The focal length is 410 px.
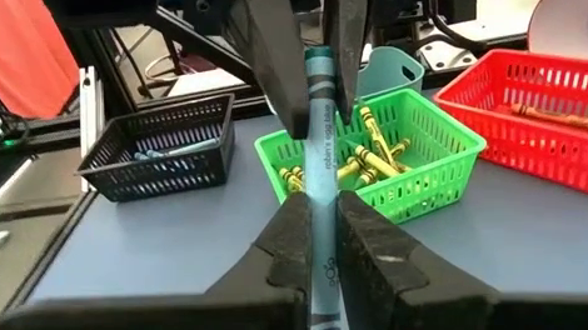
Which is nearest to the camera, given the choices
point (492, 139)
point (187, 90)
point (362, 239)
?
point (362, 239)

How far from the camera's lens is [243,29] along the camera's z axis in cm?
11.9

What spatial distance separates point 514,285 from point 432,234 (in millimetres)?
64

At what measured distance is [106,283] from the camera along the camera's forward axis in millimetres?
339

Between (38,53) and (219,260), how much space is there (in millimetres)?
3033

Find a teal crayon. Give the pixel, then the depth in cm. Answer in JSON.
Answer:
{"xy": [317, 175], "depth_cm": 10.4}

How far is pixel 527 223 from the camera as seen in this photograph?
0.297m

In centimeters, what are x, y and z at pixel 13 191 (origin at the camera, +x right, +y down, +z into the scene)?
(-152.1, 14.6, 216.3)

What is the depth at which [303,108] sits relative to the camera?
9.8cm

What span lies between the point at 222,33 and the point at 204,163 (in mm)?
251

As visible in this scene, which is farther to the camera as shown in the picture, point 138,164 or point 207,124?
point 207,124

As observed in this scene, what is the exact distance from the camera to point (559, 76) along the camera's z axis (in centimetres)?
36.7

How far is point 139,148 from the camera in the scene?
49.0 cm

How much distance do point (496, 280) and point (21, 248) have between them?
1.990 m

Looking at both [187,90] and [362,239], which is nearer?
[362,239]

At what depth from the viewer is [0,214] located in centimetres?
200.0

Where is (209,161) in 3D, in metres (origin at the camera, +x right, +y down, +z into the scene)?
(-0.081, -0.003, 0.389)

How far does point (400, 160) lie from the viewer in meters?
0.380
